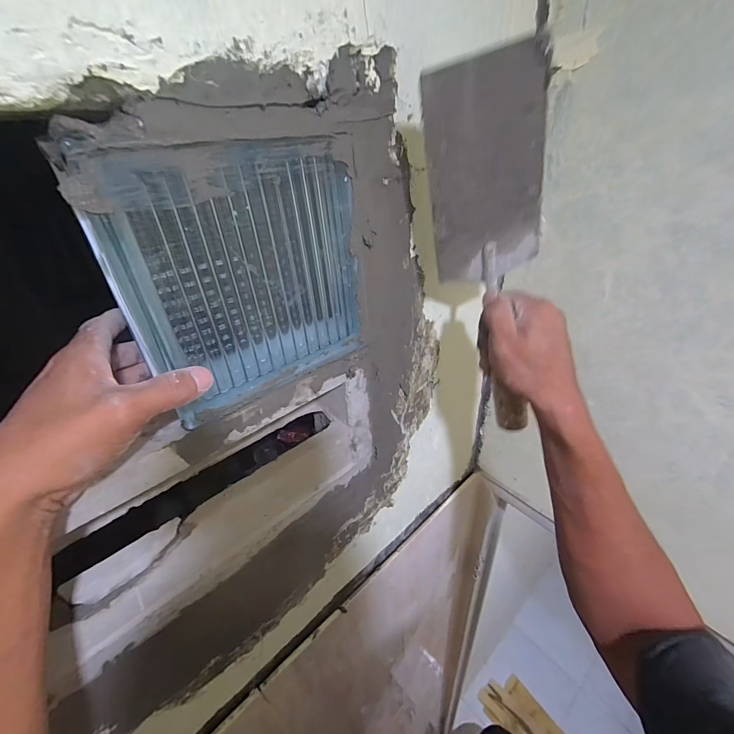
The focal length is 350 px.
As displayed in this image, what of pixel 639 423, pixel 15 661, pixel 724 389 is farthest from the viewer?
pixel 639 423

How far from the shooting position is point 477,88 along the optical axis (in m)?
0.247

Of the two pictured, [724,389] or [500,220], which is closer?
[500,220]

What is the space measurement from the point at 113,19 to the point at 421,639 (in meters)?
1.129

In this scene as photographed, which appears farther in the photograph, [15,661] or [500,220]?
[500,220]

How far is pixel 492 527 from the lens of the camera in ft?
2.632

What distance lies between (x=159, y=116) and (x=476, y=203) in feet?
0.768

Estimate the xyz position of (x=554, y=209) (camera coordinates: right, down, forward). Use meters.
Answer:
(0.220, -0.184, 0.410)

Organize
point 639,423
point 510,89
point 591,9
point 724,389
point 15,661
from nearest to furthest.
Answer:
point 15,661, point 510,89, point 591,9, point 724,389, point 639,423

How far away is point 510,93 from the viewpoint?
0.250 m

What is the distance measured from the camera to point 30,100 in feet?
0.520

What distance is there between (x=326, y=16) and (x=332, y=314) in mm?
202

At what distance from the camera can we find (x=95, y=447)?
19.1cm

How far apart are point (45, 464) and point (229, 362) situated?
0.125 meters

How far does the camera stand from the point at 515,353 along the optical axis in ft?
0.995

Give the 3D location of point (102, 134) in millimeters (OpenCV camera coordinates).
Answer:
(-134, -117, 177)

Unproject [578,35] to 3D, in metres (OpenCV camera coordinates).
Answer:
(0.203, -0.319, 0.337)

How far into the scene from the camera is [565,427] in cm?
30.3

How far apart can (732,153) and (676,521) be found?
16.42 inches

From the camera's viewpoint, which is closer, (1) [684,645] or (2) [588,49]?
(1) [684,645]

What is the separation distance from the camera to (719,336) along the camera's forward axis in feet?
1.133

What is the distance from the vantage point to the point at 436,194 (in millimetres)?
292

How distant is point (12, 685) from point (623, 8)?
64.0 centimetres
